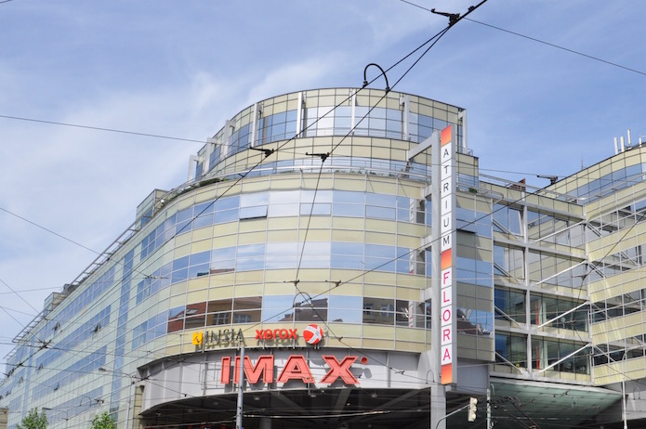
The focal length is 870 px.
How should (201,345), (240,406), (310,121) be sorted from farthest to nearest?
(310,121) → (201,345) → (240,406)

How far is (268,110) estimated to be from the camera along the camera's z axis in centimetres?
5891

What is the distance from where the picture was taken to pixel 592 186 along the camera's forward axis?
68.2 m

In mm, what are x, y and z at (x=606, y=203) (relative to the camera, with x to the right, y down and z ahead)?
(19343, -752, 58408)

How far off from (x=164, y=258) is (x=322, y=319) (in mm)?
11923

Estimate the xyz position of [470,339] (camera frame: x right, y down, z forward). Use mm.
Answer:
(7932, 6714, 46349)

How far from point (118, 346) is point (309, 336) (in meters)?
21.0

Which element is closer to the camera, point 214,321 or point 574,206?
point 214,321

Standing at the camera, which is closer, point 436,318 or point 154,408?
point 436,318

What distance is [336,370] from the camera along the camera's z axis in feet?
147

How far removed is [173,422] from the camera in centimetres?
5556

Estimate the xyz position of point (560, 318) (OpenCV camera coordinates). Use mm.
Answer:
(15501, 6810, 55828)

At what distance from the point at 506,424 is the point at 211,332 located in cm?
2115

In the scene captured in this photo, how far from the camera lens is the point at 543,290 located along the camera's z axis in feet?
180

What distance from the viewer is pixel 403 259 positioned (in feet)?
157

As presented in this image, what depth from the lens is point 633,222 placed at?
5555 centimetres

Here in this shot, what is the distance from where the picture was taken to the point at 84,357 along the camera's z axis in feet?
242

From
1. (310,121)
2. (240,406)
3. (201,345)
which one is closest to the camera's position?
(240,406)

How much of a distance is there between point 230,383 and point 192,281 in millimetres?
6738

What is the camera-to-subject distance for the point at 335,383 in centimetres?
4486

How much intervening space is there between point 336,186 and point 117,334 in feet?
73.9

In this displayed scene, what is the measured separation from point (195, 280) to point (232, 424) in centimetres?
999
